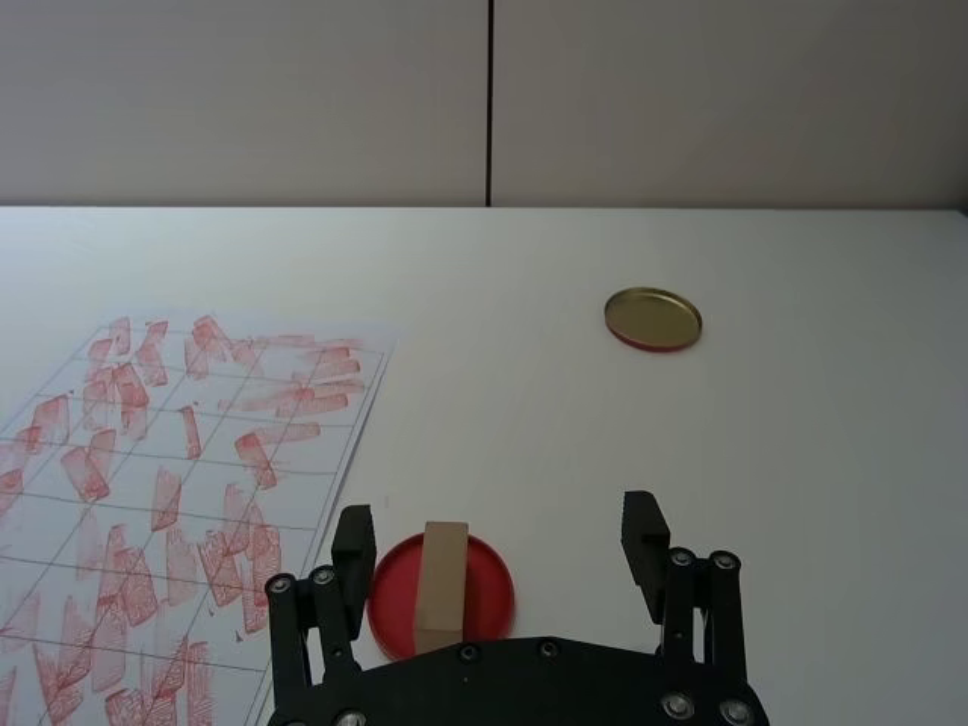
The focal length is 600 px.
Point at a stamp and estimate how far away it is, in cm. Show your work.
Position in the image: (445, 583)
Opposite edges: (418, 587), (464, 589)
Span in pixels = sqrt((464 - 418)**2 + (589 - 587)**2) = 46 px
True span ~ 1.8 cm
Depth = focal length * true span / span in pixels = 600 * 1.8 / 46 = 23.5 cm
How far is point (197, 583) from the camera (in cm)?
27.3
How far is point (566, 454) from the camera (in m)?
0.333
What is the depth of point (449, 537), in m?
0.249
